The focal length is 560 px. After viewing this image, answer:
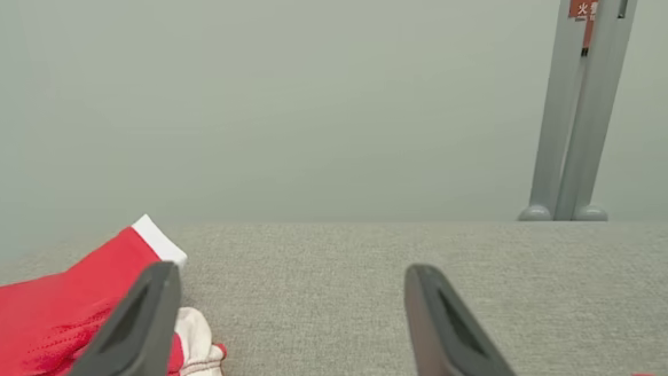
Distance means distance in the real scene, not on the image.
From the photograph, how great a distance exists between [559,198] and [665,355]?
19.00 inches

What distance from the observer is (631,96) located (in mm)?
691

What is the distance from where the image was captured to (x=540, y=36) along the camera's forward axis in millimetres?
668

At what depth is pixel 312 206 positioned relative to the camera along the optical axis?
2.508 ft

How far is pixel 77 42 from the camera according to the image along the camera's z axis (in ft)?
2.247

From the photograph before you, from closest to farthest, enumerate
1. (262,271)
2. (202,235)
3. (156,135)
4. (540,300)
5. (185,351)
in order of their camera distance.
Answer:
(185,351) < (540,300) < (262,271) < (202,235) < (156,135)

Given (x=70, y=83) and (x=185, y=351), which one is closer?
(x=185, y=351)

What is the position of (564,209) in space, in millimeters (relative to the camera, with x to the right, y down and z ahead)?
(295, 29, 754)

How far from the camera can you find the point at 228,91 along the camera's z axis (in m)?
0.704

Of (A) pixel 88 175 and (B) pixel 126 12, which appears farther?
(A) pixel 88 175

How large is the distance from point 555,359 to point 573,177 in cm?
49.8

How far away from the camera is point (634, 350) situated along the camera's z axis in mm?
290

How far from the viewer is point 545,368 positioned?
0.278 metres

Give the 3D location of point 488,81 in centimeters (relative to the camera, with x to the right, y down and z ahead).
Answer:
(17.8, -12.2, 69.0)

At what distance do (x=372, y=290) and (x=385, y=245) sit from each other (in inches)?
2.61

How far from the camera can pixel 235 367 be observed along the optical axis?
0.282 m

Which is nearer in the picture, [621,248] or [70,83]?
[621,248]

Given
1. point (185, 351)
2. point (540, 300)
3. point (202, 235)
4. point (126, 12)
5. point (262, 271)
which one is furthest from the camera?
point (126, 12)

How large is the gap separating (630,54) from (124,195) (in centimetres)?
64.9

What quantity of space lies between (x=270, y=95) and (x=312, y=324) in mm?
441

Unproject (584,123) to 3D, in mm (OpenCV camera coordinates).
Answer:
(295, -75, 706)

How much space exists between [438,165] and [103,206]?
1.527 feet

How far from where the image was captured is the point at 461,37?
671 millimetres
